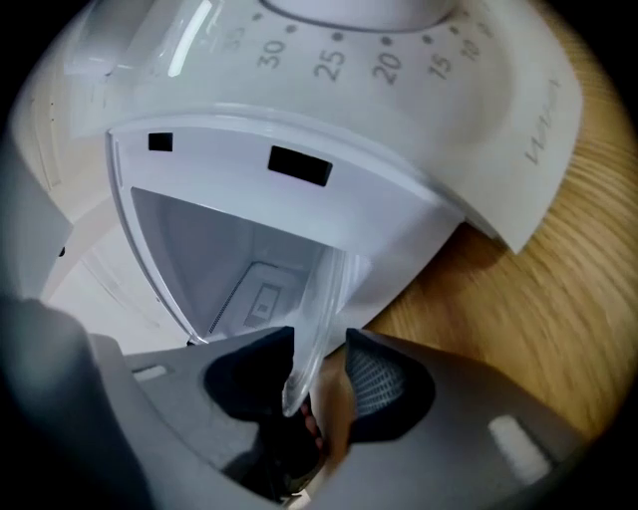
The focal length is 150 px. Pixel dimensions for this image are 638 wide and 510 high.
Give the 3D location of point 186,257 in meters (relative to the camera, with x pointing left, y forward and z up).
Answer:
(0.180, 0.165, -0.004)

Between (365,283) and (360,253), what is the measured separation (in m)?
0.025

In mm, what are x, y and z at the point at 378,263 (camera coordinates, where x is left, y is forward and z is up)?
(-34, 84, -5)

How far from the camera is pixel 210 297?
0.256 meters

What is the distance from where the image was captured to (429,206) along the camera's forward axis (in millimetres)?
61

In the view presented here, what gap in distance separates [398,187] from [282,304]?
0.405m

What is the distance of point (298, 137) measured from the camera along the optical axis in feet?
0.165

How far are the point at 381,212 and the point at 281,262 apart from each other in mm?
426

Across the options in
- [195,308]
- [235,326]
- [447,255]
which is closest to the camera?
[447,255]

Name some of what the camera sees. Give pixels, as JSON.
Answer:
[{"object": "timer dial", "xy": [364, 10]}]

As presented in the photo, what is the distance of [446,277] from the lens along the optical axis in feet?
0.272

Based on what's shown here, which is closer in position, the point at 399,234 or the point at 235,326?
the point at 399,234

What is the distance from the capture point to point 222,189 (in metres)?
0.065

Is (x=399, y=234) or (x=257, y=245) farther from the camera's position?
(x=257, y=245)

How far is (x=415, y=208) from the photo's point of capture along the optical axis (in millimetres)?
62

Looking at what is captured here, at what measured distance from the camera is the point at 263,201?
0.223 feet

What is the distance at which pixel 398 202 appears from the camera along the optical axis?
0.062 metres

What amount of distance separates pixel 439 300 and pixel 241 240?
0.408 meters
